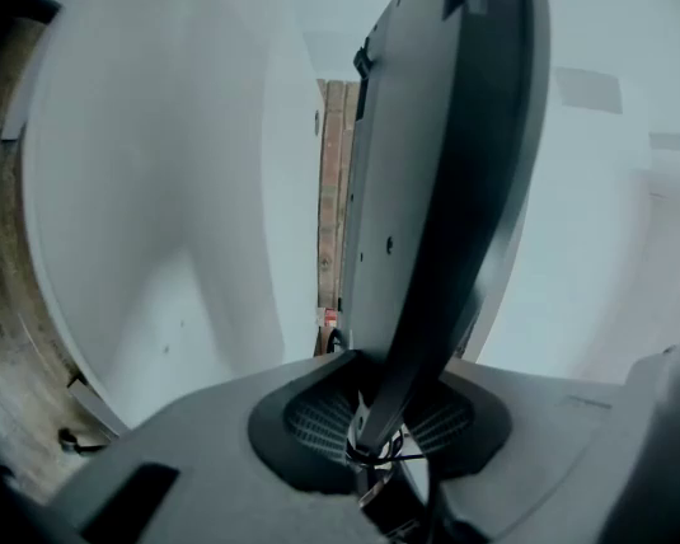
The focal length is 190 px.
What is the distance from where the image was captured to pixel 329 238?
68.5 centimetres

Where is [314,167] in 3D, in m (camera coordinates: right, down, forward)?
(-0.082, -0.310, 0.527)

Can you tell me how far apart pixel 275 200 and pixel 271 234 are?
59 millimetres

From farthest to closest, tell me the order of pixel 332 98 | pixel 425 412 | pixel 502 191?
pixel 332 98, pixel 425 412, pixel 502 191

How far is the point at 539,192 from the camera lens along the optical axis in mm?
413

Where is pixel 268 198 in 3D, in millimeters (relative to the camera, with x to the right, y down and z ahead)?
(-115, -115, 289)

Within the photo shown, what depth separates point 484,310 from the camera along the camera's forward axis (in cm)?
71.1

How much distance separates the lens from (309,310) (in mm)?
647

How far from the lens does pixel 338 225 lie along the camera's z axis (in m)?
0.666

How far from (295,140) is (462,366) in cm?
44.6

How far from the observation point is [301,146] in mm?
394

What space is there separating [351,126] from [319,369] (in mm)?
694

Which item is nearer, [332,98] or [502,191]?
[502,191]

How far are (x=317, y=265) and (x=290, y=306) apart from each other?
286mm

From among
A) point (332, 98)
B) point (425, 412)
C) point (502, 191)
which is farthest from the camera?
point (332, 98)

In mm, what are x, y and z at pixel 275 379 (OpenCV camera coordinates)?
(-28, 45, 76)

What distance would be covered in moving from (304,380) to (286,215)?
350 millimetres

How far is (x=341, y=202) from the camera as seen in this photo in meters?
0.636

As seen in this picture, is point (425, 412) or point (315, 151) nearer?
point (425, 412)

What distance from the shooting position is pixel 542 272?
0.524 meters

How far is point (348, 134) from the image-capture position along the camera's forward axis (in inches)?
21.55

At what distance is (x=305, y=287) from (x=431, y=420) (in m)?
0.532
